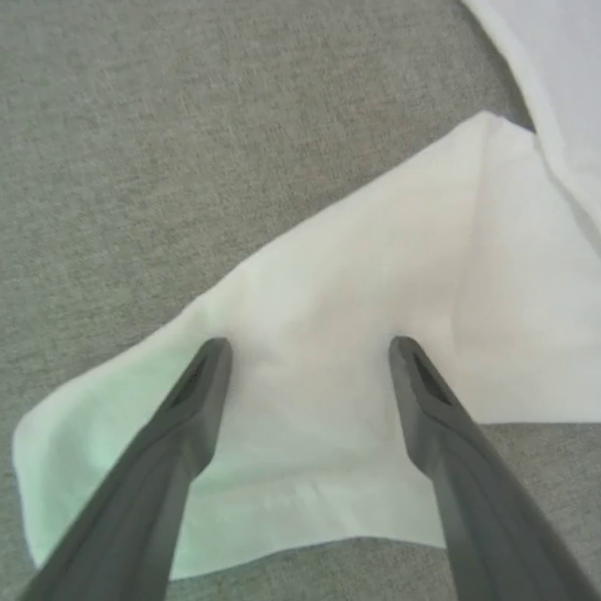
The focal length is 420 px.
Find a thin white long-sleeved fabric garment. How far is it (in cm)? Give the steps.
Position in the image: (457, 260)
Edges: (247, 260), (393, 538)
Size in pixels = √((393 − 247)² + (538 − 260)²) = 314 px
Physical size ≈ 8.5 cm
Depth = focal length × physical size / size in pixels = 420 × 8.5 / 314 = 11.4 cm
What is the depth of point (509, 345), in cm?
12.0
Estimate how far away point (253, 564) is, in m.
0.108
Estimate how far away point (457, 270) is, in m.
0.121
